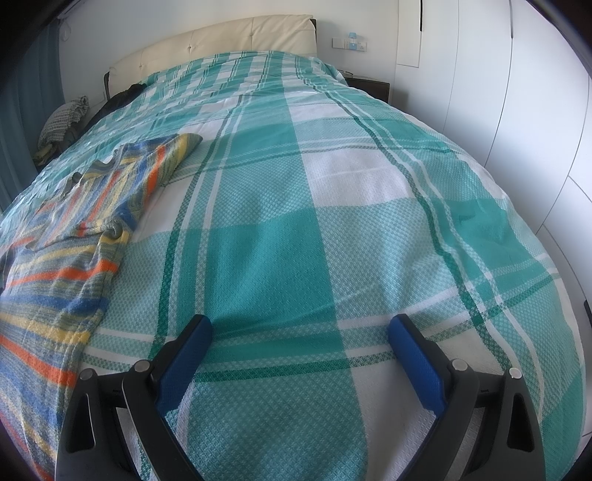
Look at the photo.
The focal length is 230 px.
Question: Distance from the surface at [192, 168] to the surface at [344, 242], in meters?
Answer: Close to 0.169m.

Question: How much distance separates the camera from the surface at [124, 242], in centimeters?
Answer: Close to 13.2cm.

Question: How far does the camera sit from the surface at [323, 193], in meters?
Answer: Estimated at 0.152m.

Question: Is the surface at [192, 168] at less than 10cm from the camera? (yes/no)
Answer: No.

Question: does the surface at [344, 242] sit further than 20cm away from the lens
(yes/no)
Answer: No.

